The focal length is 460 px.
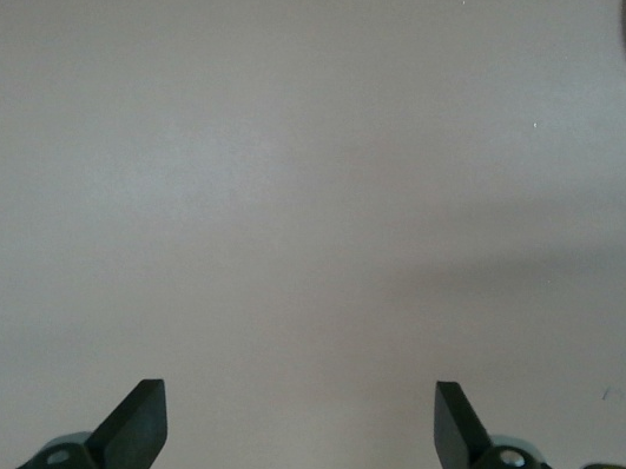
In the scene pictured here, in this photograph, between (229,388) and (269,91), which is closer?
(269,91)

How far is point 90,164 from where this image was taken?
2.037 feet

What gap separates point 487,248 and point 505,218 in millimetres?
45

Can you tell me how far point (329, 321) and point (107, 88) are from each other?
16.76 inches

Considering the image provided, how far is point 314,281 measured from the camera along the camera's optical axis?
24.18 inches

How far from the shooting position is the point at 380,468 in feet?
2.087

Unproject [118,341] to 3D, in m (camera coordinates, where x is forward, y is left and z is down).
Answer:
(0.644, 0.271, 0.149)

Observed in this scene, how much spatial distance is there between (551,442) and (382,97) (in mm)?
524

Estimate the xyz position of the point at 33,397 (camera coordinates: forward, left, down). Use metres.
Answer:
(0.662, 0.399, 0.234)

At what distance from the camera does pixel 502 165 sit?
582mm

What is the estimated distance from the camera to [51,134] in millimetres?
620

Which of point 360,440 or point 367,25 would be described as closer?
point 367,25

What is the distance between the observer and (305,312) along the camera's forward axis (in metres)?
0.620

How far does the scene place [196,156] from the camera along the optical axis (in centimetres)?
60.9

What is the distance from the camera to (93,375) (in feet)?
2.139

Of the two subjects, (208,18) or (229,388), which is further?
(229,388)

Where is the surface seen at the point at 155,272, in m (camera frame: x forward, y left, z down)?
(0.629, 0.215, 0.052)

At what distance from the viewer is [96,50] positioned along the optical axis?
1.985 feet

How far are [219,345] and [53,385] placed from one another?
25.0cm

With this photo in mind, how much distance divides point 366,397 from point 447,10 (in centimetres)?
52.1

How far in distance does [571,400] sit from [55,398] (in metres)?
0.722
